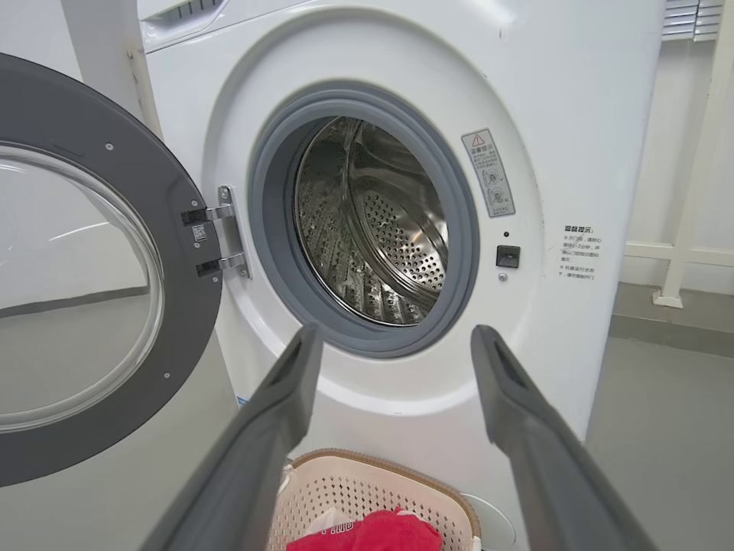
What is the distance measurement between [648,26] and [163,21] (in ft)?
1.85

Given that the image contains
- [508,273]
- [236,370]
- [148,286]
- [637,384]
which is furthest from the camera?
[637,384]

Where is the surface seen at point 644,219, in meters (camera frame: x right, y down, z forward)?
(0.855, -0.175, 1.120)

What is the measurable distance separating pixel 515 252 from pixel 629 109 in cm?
14.5

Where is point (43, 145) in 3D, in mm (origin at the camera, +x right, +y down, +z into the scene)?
(-343, -138, 412)

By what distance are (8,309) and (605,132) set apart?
60.8cm

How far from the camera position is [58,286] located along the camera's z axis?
44.0cm

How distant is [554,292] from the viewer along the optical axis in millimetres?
340

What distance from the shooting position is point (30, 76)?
0.40m

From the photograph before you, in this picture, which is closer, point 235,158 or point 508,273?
point 508,273

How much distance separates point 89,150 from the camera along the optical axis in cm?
44.2

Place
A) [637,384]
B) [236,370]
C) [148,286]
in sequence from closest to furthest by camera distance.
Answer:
1. [148,286]
2. [236,370]
3. [637,384]

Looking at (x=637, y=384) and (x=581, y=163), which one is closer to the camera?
(x=581, y=163)

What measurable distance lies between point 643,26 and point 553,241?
0.16 metres

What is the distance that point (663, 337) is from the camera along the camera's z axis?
100.1 cm

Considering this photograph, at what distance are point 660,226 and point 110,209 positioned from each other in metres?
1.37

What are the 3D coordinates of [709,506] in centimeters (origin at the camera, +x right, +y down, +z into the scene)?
(58.1, 38.8, 55.3)

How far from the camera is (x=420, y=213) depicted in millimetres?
785

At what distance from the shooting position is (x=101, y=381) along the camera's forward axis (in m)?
0.48

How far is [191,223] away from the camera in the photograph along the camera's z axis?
53.7 cm

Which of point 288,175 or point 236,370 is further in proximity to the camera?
point 236,370

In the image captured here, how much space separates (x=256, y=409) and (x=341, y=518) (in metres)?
0.60

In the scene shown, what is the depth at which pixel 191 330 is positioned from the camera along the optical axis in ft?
1.80
